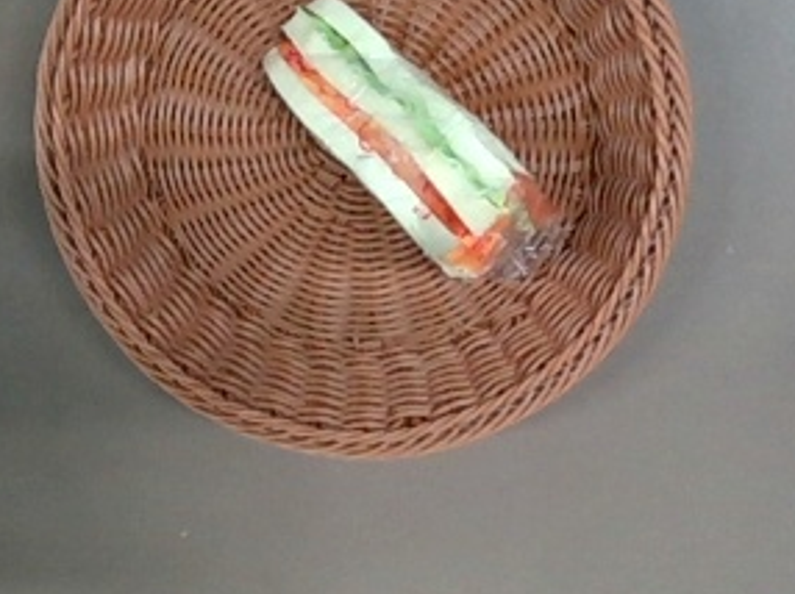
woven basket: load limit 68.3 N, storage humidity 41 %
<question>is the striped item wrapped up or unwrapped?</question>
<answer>it looks wrapped, with clear crinkly plastic showing at one end.</answer>
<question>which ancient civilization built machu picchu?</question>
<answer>machu picchu was built by the inca in the 15th century.</answer>
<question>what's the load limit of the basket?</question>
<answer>the basket's load limit is 68.3 N.</answer>
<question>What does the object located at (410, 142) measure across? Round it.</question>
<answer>5 cm</answer>
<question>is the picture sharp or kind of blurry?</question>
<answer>it's a bit soft and blurry, especially in the fine details.</answer>
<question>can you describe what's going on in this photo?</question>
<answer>a round, reddish-brown woven basket sits on a plain grey surface, seen from above. inside it is a long plastic-wrapped item with pale green, white and orange-red stripes. the top of the basket is cut off by the edge of the photo.</answer>
